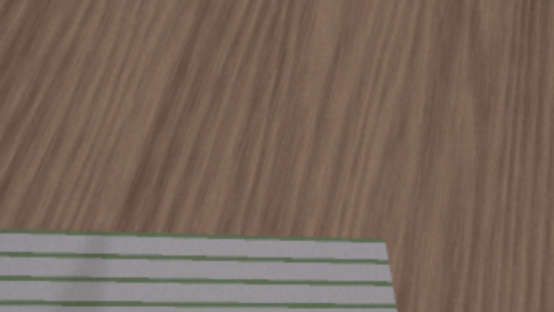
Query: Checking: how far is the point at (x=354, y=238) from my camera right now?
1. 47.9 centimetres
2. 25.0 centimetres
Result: 1
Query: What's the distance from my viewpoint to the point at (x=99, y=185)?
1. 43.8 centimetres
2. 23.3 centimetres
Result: 1
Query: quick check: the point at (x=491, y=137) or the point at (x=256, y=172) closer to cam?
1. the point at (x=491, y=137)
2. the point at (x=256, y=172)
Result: 2
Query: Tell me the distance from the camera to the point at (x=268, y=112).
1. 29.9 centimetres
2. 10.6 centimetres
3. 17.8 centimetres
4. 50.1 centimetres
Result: 4
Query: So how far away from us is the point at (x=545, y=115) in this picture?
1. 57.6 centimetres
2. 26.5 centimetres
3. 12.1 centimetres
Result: 1
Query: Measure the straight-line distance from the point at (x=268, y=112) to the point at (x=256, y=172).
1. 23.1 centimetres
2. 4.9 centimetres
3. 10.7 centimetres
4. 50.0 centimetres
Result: 2
